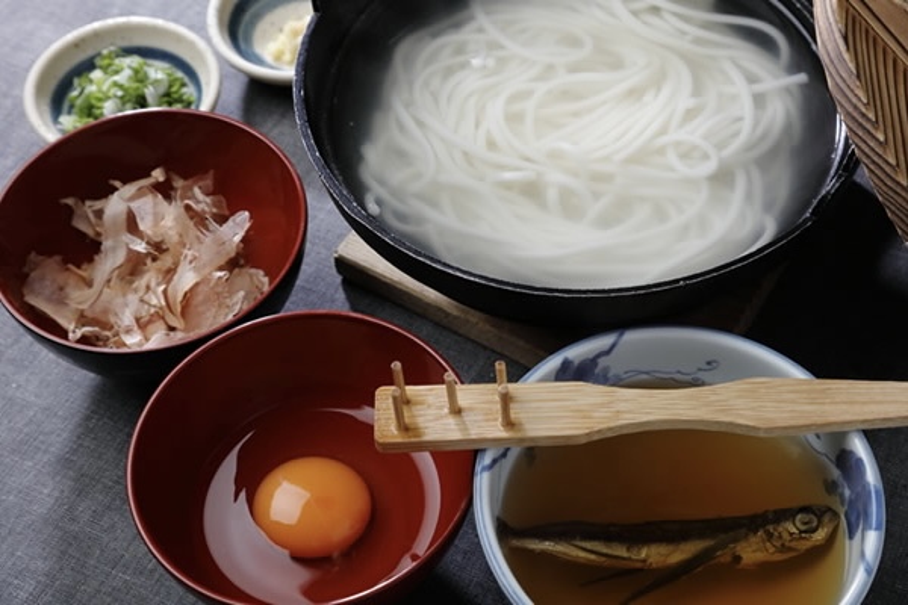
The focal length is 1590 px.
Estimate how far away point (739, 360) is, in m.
0.534
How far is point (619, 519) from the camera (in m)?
0.538
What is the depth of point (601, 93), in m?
0.643
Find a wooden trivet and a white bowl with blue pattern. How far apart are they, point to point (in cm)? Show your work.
Wooden trivet: pixel (522, 333), depth: about 61.0 cm
White bowl with blue pattern: pixel (132, 43), depth: about 71.8 cm
Difference across the image: about 21.5 cm
Depth difference = 71.8 - 61.0 = 10.8 cm
Total distance = sqrt(difference across the image^2 + depth difference^2) = sqrt(21.5^2 + 10.8^2) = 24.1 cm
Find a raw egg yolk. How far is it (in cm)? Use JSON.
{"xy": [312, 507], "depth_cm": 54.5}
